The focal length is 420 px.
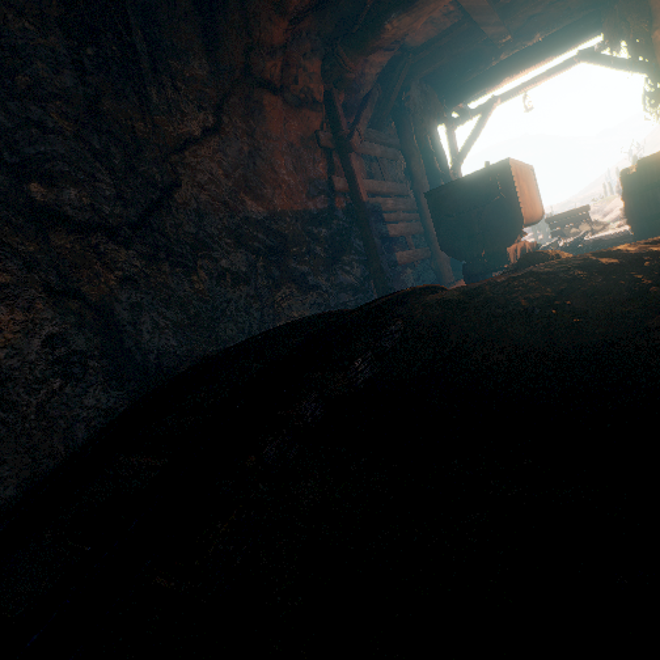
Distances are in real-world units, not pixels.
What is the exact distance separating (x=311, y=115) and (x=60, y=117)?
3704 millimetres

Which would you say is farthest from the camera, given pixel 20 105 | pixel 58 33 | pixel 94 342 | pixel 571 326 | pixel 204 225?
pixel 204 225

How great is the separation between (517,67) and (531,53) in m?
0.32

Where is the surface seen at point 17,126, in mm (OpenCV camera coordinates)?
(-2603, -1701, 3473)

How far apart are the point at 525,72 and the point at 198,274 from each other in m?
10.8

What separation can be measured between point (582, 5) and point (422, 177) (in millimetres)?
3999

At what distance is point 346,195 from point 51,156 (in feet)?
16.0

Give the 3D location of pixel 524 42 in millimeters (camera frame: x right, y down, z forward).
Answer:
(3931, -5831, 8633)

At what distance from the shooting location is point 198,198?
4.97 m

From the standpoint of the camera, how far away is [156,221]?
4.37m

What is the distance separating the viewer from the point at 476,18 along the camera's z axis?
6.55 metres

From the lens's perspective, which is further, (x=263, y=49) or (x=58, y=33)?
(x=263, y=49)

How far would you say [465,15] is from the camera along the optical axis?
7026 millimetres

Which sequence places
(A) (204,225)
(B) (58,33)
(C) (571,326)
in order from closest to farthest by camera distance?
(C) (571,326)
(B) (58,33)
(A) (204,225)

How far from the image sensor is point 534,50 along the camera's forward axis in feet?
29.1

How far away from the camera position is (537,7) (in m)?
7.54

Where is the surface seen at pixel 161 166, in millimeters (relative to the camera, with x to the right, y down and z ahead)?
(-1838, -1785, 4567)

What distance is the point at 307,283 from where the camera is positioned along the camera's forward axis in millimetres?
6604

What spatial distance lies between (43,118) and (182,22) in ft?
7.55

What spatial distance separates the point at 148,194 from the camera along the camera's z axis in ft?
14.3

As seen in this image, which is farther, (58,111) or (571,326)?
(58,111)

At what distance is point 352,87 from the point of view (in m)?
7.13

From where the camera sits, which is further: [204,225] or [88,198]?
[204,225]
